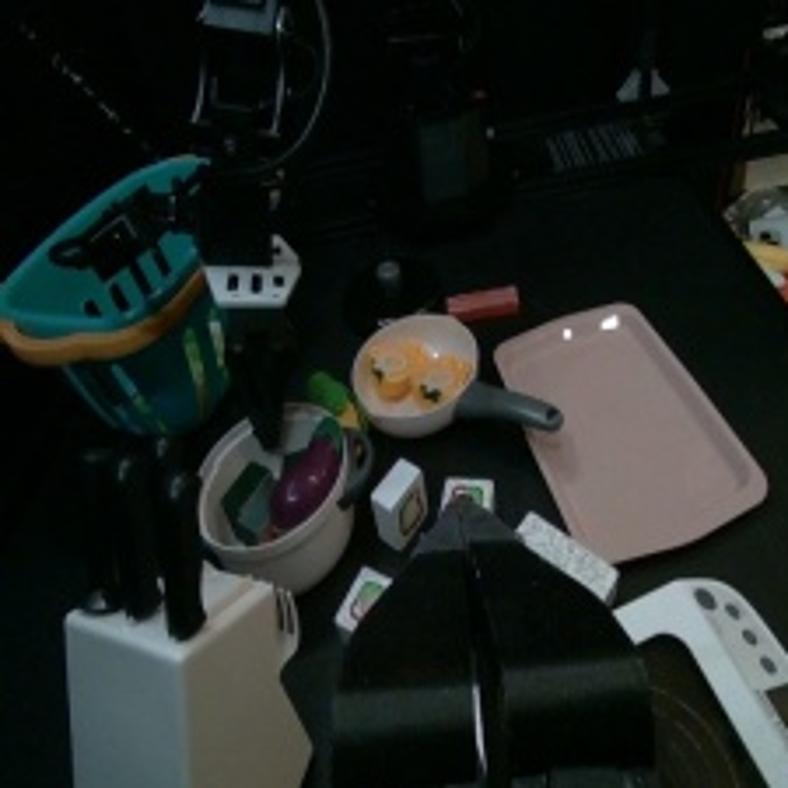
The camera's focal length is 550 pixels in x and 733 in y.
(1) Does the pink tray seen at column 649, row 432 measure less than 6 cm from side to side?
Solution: no
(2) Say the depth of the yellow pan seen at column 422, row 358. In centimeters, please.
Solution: 49.8 cm
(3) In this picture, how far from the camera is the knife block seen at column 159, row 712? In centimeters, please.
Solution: 22.5 cm
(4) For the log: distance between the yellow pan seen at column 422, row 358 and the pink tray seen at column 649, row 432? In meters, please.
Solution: 0.201 m
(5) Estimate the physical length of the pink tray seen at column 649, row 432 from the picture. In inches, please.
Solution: 8.0 in
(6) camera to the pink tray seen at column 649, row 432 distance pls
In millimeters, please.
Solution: 424 mm
